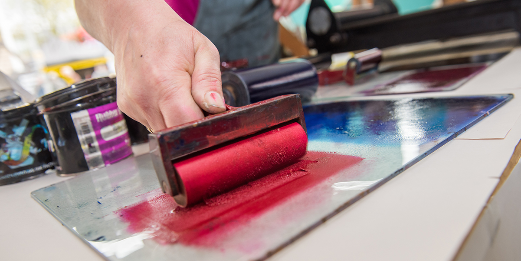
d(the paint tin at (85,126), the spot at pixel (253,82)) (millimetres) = 187
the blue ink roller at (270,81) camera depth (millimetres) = 457
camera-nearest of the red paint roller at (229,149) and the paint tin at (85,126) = red paint roller
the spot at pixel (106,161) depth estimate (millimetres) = 385
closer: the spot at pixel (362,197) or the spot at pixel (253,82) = spot at pixel (362,197)
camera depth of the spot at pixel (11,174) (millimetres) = 374
